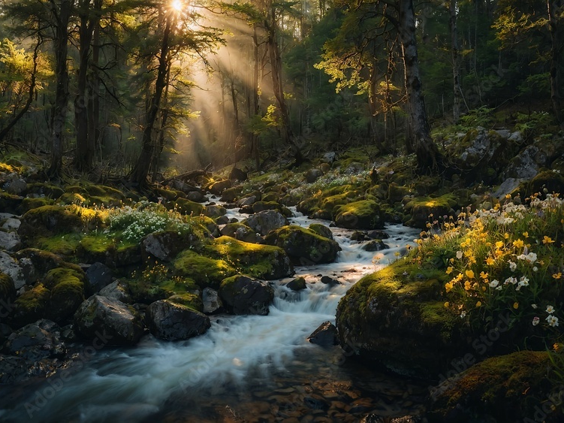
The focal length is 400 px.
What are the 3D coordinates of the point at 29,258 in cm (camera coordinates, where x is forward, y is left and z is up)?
(887, 579, -107)

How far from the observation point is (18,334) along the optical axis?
6750 mm

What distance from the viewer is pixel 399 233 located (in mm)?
15323

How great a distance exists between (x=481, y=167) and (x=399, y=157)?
752 cm

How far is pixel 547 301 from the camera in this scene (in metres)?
4.87

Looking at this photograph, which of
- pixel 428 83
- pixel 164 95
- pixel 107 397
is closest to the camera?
pixel 107 397

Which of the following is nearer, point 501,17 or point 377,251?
point 377,251

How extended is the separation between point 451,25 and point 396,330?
27.3 metres

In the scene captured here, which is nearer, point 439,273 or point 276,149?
point 439,273

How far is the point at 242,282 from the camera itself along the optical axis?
30.5 feet

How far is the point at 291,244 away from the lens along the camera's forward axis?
12.7 m

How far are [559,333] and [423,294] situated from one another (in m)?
1.64

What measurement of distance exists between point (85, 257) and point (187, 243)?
2.62m

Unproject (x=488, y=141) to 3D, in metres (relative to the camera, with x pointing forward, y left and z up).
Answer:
(18.06, -8.96, 3.05)

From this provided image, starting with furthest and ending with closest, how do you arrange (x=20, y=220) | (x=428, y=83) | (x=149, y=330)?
(x=428, y=83) → (x=20, y=220) → (x=149, y=330)

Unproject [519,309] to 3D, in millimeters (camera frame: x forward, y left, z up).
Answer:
(5025, -2855, -1179)

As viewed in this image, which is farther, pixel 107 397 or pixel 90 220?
pixel 90 220

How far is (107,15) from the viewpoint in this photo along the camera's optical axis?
19.1 metres

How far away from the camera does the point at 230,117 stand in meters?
51.4

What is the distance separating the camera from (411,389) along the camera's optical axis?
18.1 ft

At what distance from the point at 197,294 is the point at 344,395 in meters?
4.52

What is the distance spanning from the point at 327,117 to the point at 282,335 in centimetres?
3237

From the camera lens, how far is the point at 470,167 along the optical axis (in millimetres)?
17769
